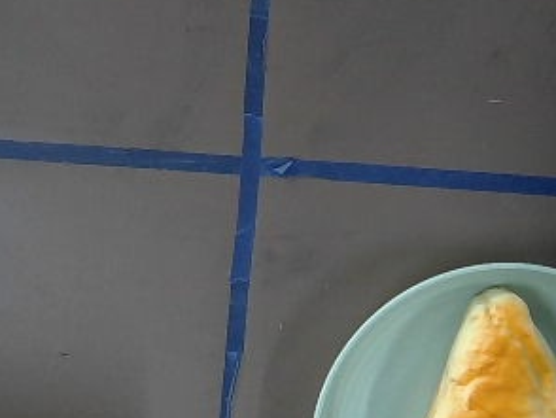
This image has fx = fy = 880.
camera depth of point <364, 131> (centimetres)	47.0
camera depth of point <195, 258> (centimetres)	47.1
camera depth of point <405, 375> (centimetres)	47.5
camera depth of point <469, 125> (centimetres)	47.3
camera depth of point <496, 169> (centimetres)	47.6
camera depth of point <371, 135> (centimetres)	47.1
